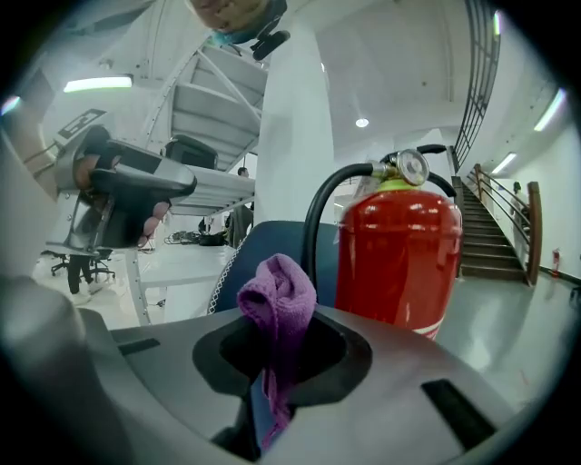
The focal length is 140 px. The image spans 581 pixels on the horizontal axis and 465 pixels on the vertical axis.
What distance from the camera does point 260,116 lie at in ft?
1.74

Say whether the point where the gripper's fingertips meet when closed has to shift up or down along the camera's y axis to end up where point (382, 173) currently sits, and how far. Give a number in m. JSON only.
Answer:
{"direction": "up", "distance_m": 0.110}

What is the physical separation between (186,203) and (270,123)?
0.94 meters

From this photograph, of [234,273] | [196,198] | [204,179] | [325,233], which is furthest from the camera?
[196,198]

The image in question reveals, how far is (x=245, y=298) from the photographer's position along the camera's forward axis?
0.07 m

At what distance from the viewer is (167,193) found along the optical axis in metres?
0.10

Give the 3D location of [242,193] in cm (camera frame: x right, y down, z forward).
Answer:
(-26.7, -23.9, 77.9)

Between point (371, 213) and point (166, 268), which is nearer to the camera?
point (371, 213)

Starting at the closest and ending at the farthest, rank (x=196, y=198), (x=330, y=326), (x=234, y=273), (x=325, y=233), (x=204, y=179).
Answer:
(x=330, y=326)
(x=234, y=273)
(x=325, y=233)
(x=204, y=179)
(x=196, y=198)

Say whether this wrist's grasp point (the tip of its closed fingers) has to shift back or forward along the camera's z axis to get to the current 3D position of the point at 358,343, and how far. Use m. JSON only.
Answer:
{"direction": "back", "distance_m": 0.056}

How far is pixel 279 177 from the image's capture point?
0.42m

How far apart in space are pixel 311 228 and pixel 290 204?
0.963 feet

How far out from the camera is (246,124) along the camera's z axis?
65.9cm

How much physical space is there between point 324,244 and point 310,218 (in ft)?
0.82

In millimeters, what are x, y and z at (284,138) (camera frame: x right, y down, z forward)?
(-10, -313, 398)

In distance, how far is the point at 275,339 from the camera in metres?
0.07

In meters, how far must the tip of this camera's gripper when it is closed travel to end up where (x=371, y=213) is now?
0.10

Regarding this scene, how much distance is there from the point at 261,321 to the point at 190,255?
0.87 meters

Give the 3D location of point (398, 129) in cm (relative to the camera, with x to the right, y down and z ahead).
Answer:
(412.0, -391.0, 355.6)

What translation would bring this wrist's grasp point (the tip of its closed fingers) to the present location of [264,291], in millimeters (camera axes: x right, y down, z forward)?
(-6, -22, -35)

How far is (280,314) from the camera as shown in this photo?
0.228 feet

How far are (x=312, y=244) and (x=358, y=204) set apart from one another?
50 mm

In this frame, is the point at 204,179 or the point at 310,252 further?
the point at 204,179

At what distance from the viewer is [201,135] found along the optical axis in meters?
0.71

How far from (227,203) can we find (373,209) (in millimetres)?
1166

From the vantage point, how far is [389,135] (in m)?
3.87
